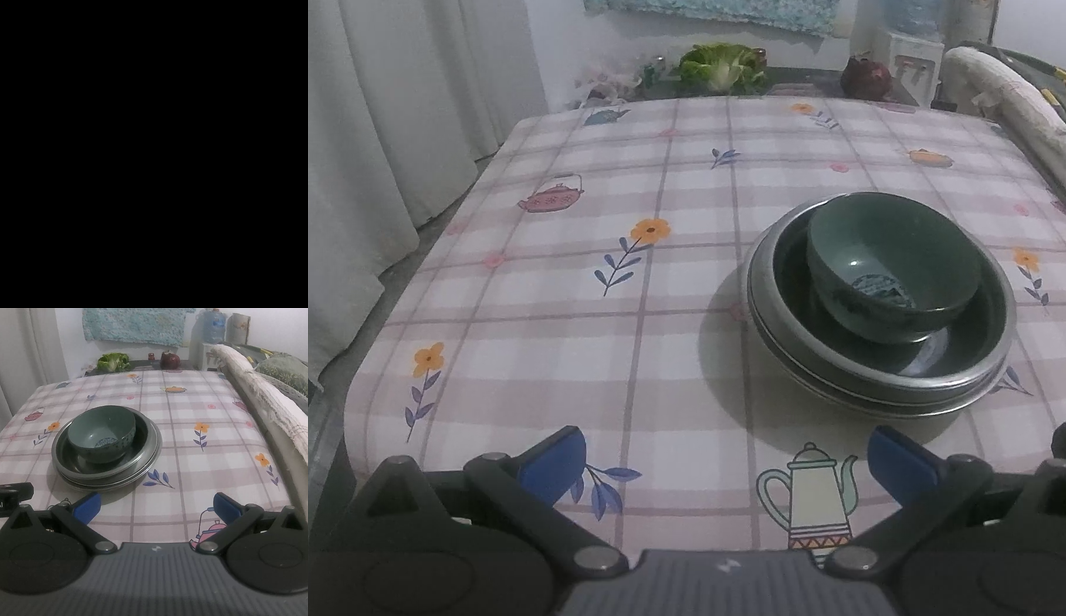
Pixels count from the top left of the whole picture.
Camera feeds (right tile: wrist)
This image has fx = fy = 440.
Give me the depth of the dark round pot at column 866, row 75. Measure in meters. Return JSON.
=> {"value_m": 0.66}
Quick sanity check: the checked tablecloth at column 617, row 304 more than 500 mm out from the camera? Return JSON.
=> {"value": false}
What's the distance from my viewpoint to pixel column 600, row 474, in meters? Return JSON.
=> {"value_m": 0.24}
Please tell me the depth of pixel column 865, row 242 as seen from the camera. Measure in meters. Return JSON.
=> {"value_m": 0.30}
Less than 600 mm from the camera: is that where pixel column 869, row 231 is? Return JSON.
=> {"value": true}
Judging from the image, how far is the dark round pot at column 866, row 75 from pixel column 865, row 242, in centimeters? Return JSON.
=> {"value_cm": 55}
